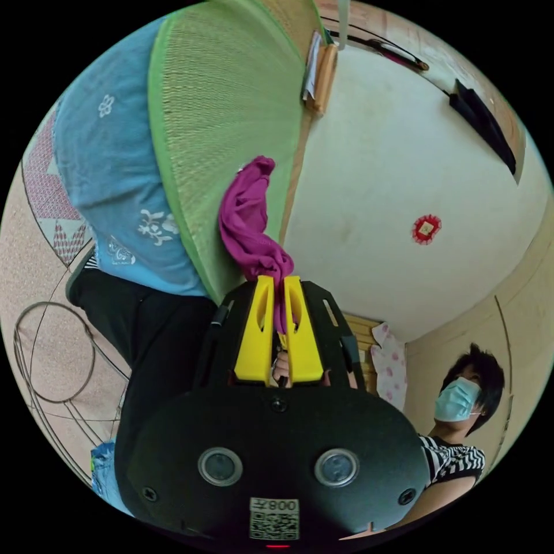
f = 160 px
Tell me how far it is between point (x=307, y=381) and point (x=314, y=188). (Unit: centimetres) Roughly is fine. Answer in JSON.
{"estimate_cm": 119}
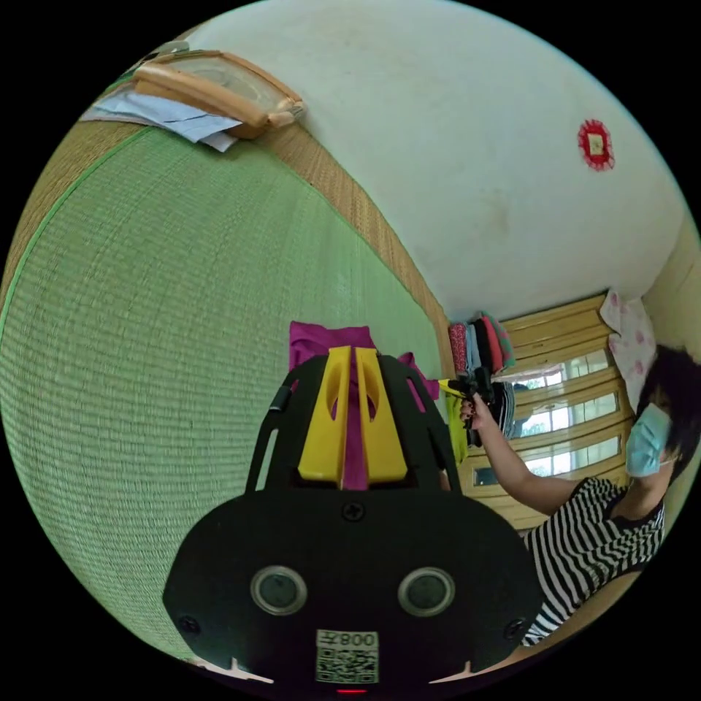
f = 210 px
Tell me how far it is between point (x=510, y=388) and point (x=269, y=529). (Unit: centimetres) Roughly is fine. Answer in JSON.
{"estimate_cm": 161}
